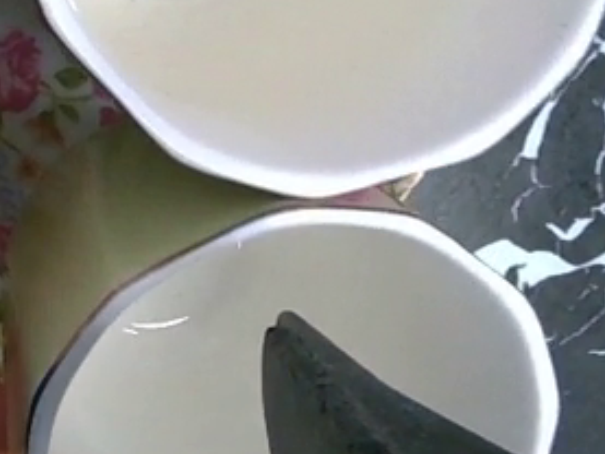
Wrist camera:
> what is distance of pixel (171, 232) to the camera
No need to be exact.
About 13 centimetres.
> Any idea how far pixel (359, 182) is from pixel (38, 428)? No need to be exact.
About 5 centimetres.
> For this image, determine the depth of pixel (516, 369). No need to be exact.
About 15 centimetres.
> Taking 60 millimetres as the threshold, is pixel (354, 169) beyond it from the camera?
Yes.
